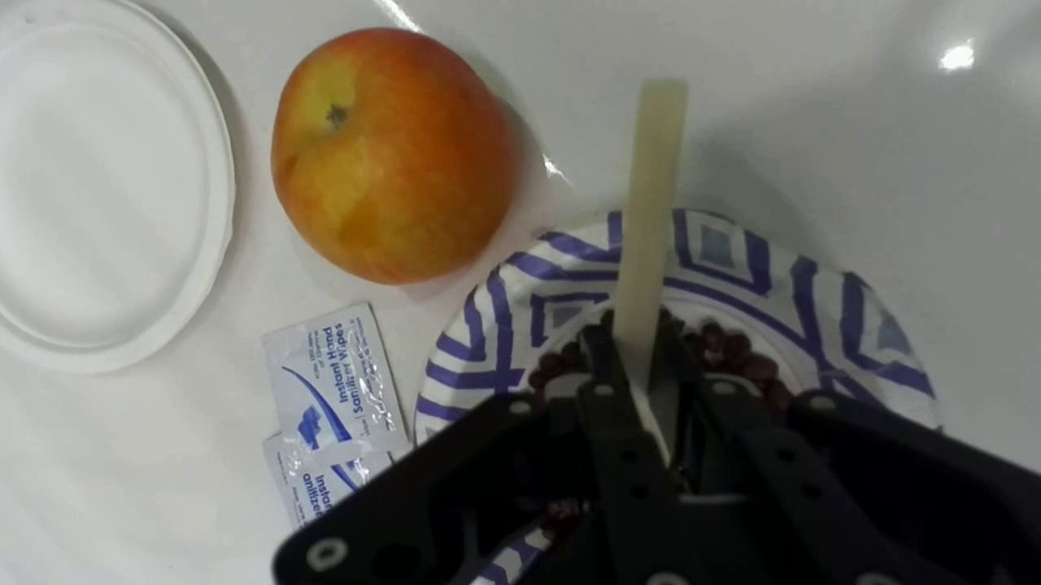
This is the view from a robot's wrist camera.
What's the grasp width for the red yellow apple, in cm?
7.4 cm

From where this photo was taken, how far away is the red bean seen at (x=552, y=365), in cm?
19.5 cm

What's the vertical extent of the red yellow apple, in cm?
6.5 cm

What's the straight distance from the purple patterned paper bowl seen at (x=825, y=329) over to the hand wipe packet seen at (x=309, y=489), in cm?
19.5 cm

